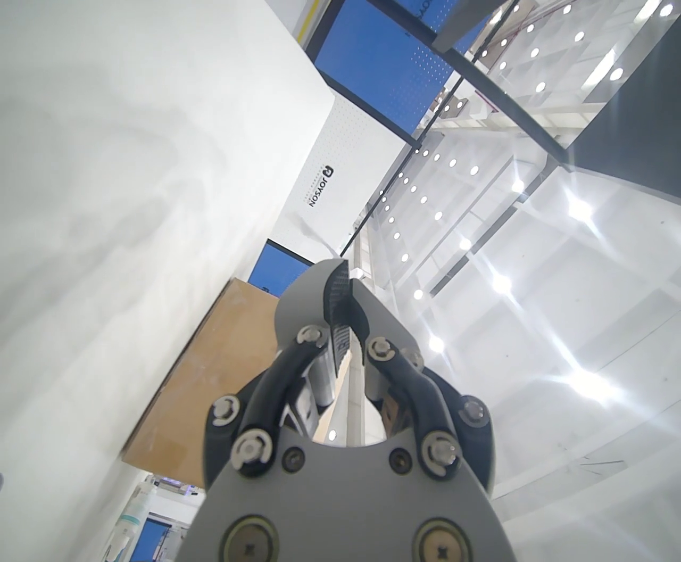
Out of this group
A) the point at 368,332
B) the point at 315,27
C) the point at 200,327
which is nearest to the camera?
the point at 368,332

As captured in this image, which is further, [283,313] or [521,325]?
[521,325]

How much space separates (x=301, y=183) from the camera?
2.303m

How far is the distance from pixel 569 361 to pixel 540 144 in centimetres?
489.5

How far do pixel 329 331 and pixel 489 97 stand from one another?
54.9 centimetres

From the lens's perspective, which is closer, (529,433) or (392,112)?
(392,112)

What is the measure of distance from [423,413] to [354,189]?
7.900 feet

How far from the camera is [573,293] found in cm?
414.5

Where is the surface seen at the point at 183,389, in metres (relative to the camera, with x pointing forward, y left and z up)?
(0.247, 0.164, -0.109)

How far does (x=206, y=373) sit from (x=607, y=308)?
5286 millimetres

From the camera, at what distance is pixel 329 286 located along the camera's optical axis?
108mm

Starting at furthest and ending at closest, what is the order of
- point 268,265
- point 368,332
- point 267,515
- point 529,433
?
1. point 529,433
2. point 268,265
3. point 368,332
4. point 267,515

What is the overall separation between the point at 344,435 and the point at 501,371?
3.926 metres

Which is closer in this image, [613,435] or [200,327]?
[200,327]

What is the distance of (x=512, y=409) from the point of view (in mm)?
4420

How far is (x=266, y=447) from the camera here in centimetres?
6.1

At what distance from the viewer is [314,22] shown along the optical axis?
161.4cm

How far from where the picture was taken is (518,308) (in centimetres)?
494.2

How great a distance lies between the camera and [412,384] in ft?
0.248

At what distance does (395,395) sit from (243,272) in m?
0.422

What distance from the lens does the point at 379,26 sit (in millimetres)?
1647

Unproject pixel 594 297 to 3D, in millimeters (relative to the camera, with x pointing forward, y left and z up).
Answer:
(3821, -3929, -264)

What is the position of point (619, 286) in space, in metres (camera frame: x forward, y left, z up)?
(3.535, -4.083, -0.082)
